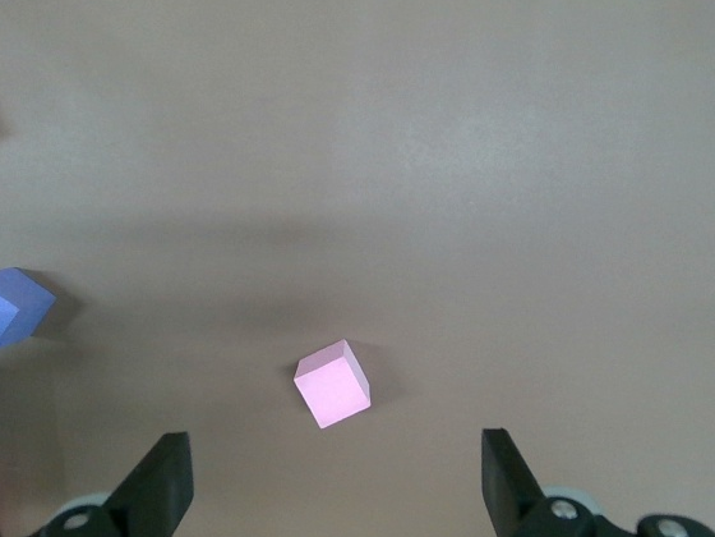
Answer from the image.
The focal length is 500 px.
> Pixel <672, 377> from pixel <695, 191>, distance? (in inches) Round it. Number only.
9
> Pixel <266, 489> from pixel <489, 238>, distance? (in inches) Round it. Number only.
16
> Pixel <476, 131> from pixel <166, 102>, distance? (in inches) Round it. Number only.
13
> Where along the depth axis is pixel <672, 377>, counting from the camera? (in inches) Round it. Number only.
22
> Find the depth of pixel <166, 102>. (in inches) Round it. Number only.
21
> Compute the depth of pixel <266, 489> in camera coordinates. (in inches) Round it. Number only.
24
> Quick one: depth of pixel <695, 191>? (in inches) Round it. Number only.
21
